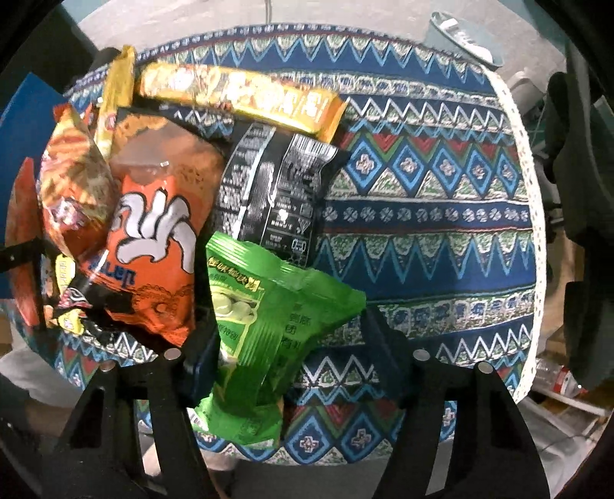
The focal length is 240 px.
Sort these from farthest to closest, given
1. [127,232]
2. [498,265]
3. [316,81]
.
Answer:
[316,81] > [498,265] > [127,232]

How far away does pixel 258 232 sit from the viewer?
137 mm

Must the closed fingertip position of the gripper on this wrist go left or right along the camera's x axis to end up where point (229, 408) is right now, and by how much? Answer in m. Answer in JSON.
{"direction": "left", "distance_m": 0.033}

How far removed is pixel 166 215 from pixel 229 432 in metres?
0.115

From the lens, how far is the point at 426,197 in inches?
6.41

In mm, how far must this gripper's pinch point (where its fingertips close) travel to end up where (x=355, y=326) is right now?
49

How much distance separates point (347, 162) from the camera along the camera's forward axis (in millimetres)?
172

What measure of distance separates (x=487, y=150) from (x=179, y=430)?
0.272 m

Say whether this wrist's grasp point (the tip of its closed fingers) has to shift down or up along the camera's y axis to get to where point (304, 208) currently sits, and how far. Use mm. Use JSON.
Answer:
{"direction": "up", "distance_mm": 61}

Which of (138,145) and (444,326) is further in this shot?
(444,326)

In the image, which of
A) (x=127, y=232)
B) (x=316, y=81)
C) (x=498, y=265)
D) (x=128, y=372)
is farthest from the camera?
(x=316, y=81)

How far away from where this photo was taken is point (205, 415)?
0.090 metres

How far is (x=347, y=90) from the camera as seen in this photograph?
175 mm

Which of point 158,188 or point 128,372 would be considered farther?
point 158,188

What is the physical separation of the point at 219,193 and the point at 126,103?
0.479 ft

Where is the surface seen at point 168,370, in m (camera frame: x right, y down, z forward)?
(-0.043, 0.041, 0.063)

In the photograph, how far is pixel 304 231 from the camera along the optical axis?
5.72 inches

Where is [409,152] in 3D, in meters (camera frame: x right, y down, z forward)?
(0.092, -0.079, 0.168)

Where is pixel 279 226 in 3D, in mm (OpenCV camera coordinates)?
(-11, -13, 139)

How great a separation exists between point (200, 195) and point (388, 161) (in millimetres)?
141

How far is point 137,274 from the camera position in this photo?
98 millimetres

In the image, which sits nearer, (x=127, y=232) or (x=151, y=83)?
(x=127, y=232)

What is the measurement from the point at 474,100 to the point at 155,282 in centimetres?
30.8

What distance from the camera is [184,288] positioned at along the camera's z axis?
0.386 ft

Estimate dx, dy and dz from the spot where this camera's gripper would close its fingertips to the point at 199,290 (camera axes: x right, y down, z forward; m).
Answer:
(-0.061, -0.011, 0.006)

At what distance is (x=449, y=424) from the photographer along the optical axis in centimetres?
12.1

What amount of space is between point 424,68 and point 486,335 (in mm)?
255
